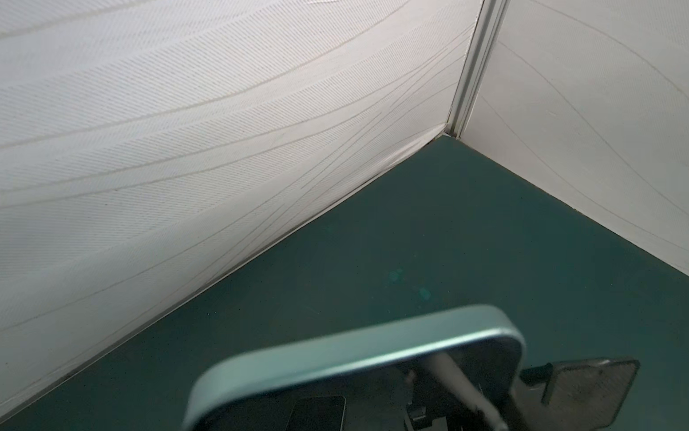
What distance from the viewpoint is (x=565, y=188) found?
0.517m

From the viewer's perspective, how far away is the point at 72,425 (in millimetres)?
289

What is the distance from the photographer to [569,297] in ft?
1.199

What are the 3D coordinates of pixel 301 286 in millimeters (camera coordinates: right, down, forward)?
(-51, 81, 374)

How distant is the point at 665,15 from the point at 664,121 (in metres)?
0.125

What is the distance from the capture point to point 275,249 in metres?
0.407

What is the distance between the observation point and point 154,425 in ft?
0.947

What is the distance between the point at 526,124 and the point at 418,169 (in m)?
0.213

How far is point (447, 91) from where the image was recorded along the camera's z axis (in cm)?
53.0

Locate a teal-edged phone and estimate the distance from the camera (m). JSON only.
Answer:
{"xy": [356, 352], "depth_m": 0.062}

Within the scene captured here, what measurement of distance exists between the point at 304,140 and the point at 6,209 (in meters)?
0.241

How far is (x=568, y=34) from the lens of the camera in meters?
0.410

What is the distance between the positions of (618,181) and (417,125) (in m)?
0.332

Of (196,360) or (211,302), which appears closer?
(196,360)

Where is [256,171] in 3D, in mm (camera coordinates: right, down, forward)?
(-96, -46, 337)

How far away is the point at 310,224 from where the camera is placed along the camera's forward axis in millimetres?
436

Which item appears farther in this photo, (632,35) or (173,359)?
(632,35)

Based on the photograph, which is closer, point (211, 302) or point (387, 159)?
point (211, 302)
